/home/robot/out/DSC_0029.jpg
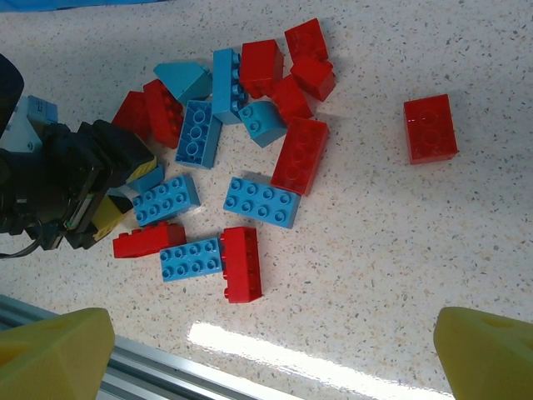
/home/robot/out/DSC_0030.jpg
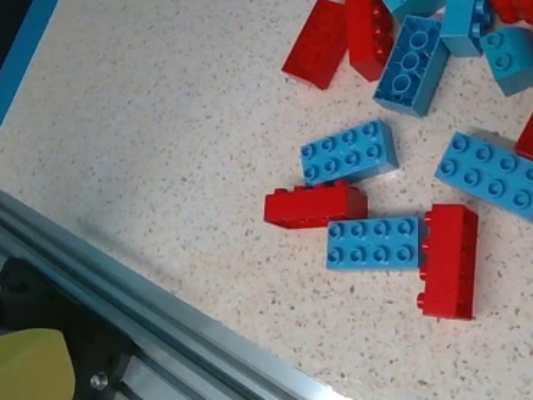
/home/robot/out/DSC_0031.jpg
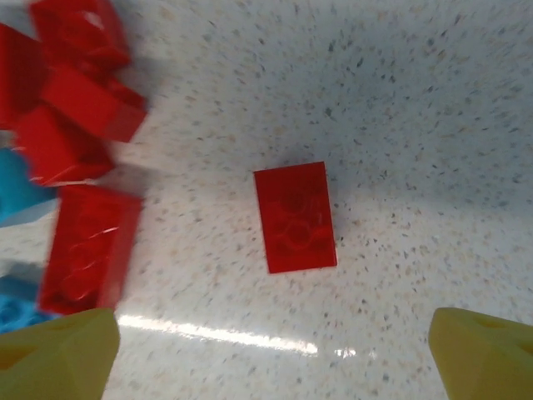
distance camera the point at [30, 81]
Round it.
15 cm
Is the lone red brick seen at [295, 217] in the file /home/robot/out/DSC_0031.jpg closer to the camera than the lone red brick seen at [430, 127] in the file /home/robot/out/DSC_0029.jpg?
yes
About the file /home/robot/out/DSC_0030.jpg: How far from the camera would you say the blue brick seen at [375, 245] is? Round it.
35 cm
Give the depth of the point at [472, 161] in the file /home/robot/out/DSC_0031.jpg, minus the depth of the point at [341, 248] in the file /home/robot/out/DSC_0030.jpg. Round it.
-20 cm
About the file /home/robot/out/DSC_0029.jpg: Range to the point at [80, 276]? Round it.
37 cm
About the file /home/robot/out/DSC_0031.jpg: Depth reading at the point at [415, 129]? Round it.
16 cm
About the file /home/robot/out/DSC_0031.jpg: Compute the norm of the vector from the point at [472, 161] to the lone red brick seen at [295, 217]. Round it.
9 cm
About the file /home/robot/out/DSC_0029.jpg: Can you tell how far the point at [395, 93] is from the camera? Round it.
28 cm
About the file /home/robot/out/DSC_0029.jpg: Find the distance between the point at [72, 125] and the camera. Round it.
40 cm
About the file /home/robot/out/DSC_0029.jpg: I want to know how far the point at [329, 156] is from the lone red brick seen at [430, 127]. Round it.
8 cm
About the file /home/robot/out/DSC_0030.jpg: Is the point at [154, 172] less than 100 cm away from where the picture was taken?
yes
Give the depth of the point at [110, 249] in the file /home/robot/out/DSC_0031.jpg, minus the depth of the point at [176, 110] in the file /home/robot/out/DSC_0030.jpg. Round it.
-36 cm
